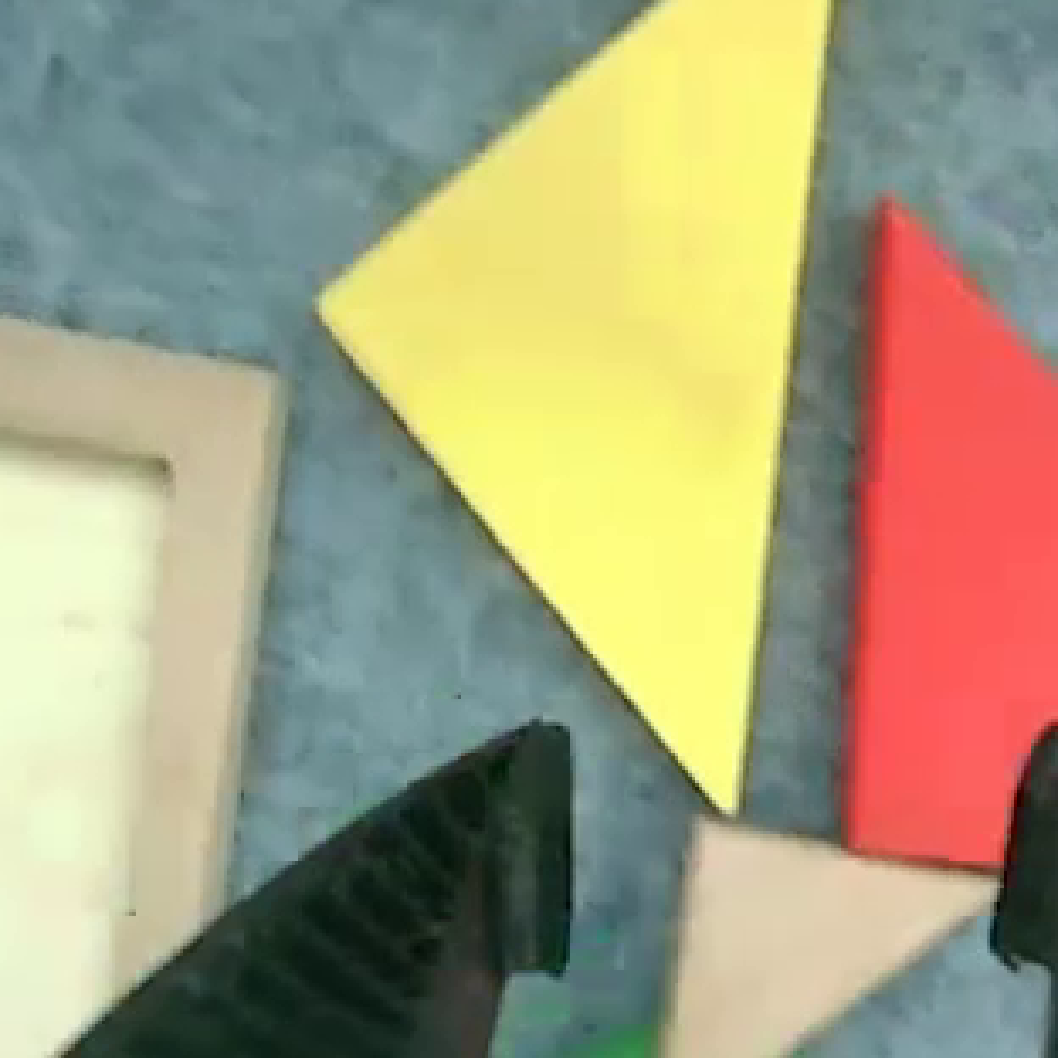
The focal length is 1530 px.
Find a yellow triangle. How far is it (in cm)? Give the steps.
Position in the image: (629, 350)
Endpoints: (333, 281), (794, 337)
Size in pixels = sqrt((794 - 333)^2 + (337 - 281)^2) = 464 px
Actual size ≈ 4.8 cm
Depth = focal length * actual size / size in pixels = 1530 * 4.8 / 464 = 15.8 cm
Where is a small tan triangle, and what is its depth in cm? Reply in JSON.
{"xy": [778, 957], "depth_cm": 16.5}
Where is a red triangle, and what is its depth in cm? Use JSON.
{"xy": [1049, 622], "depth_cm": 16.2}
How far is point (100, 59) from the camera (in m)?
0.162
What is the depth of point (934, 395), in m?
0.158
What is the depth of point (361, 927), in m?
0.098
